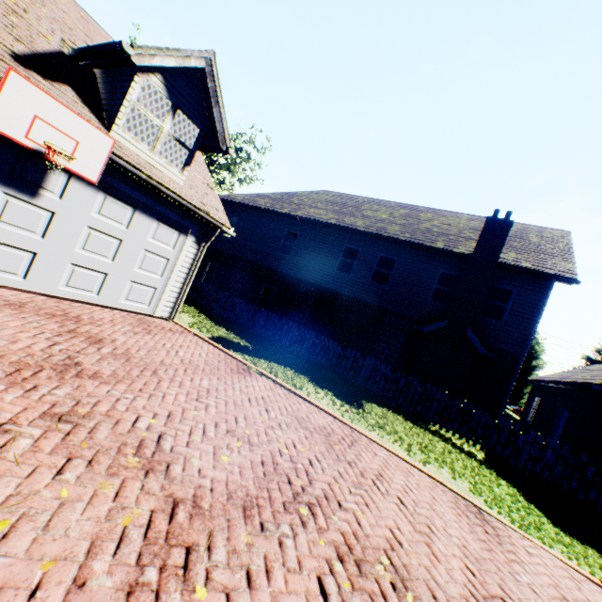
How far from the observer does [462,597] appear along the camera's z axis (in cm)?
315

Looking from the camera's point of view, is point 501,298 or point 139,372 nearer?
point 139,372

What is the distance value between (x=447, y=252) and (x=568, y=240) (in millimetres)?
7088

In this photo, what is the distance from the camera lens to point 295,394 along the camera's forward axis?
298 inches

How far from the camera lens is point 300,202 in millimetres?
20391

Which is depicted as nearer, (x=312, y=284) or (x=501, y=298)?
(x=501, y=298)

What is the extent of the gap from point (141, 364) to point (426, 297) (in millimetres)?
12234

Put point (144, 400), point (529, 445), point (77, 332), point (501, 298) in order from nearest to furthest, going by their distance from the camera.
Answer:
point (144, 400) → point (77, 332) → point (529, 445) → point (501, 298)

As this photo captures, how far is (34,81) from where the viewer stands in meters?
5.62

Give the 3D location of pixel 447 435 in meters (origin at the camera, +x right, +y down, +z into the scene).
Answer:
(4.90, 4.49, 10.09)

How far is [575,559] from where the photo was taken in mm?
5633

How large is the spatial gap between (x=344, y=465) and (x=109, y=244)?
23.9ft

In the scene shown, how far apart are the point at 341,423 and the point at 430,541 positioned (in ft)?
10.3

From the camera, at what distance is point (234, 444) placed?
4.08m

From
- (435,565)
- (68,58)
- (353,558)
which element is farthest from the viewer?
(68,58)

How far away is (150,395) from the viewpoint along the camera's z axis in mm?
4402

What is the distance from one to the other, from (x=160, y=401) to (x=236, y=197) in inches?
760

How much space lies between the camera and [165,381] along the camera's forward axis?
509cm

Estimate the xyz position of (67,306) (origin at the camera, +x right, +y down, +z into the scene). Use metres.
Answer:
(-5.25, 0.12, 6.77)

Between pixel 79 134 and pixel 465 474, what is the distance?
11.2 metres

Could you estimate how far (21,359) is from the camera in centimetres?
388

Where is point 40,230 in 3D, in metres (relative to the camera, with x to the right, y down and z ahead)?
(-5.42, -1.46, 6.27)

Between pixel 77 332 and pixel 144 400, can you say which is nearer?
pixel 144 400
